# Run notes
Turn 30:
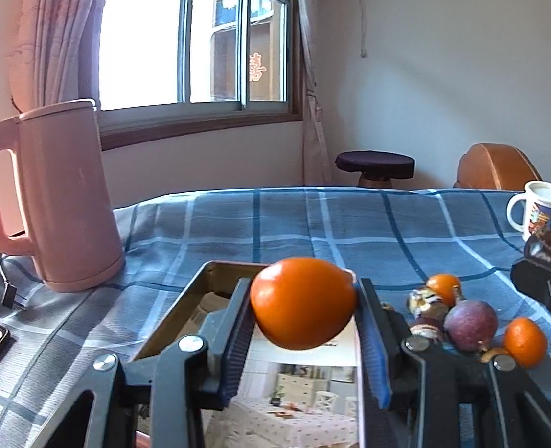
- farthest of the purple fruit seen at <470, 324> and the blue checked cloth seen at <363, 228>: blue checked cloth
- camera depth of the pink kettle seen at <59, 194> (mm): 287
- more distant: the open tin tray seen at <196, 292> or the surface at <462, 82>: surface at <462, 82>
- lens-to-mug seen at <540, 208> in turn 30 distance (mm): 335
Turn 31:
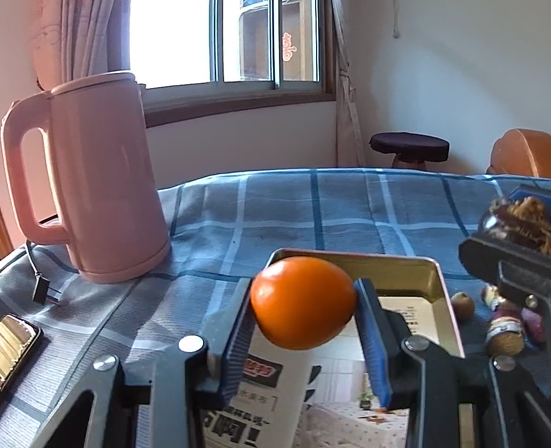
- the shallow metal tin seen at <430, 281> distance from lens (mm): 238
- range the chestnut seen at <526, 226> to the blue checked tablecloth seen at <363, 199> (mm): 325
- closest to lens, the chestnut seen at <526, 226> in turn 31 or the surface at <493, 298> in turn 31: chestnut seen at <526, 226> in turn 31
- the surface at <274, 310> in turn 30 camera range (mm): 92
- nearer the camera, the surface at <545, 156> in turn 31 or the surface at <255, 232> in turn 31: surface at <255, 232> in turn 31
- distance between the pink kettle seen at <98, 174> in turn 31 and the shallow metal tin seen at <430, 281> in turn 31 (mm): 345
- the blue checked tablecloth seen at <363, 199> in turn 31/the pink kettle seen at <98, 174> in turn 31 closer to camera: pink kettle
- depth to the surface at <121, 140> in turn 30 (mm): 1059
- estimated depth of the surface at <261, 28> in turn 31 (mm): 1535
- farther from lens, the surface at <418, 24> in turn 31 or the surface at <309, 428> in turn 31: surface at <418, 24> in turn 31
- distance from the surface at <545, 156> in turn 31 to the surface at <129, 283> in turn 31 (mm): 1537
